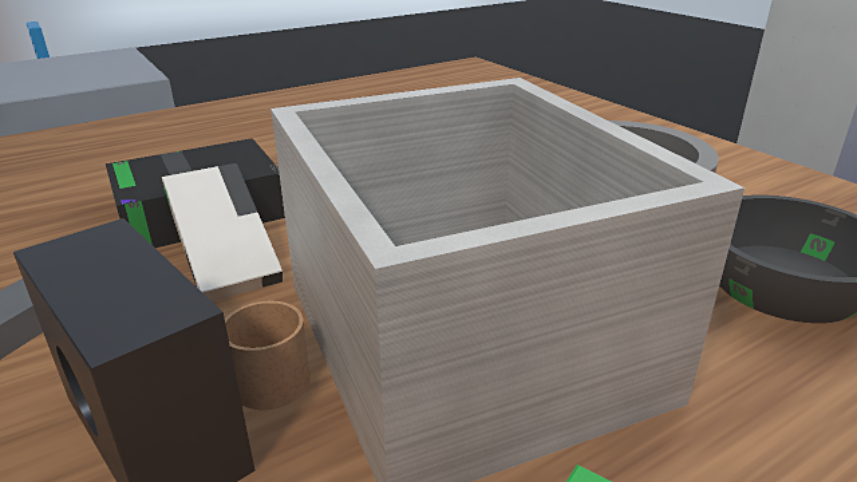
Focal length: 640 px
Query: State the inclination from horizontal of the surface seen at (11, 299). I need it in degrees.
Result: 0°
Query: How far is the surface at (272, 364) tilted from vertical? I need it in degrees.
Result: 0°
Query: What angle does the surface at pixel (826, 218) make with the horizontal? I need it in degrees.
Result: 82°
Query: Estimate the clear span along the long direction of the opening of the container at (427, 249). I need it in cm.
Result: 12.9 cm
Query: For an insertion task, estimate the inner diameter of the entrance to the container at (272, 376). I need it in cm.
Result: 2.9 cm
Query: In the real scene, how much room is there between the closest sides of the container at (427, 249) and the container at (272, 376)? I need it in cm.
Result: 0.8 cm
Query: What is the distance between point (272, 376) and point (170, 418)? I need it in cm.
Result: 5.5 cm
